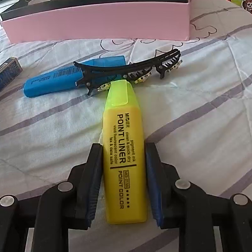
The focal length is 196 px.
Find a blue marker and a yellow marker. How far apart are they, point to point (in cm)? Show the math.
Blue marker: pixel (59, 82), depth ~ 16.9 cm
Yellow marker: pixel (123, 137), depth ~ 11.4 cm
Gap across the image ~ 6.9 cm
Depth gap = 16.9 - 11.4 = 5.5 cm
Distance = sqrt(gap across the image**2 + depth gap**2) = sqrt(6.9**2 + 5.5**2) = 8.8 cm
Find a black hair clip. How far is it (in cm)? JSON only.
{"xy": [125, 71], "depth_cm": 15.9}
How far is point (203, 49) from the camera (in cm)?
18.8
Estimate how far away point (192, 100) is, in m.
0.143
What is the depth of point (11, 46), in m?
0.274
